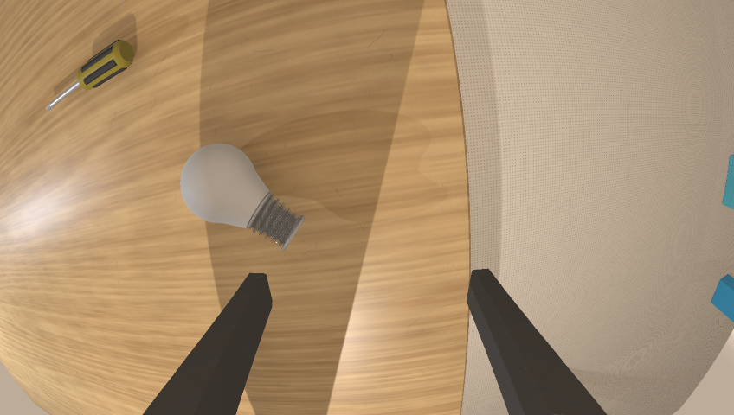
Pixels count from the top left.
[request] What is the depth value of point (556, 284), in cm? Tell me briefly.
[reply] From the lens, point (556, 284) is about 105.9 cm away.
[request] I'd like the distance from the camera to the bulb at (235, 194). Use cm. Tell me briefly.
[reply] The range from the camera to the bulb at (235, 194) is 15.0 cm.
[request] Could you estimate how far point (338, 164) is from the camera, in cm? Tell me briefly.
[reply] Measured from the camera, point (338, 164) is 18.5 cm away.
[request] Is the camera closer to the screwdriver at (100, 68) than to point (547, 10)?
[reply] Yes.
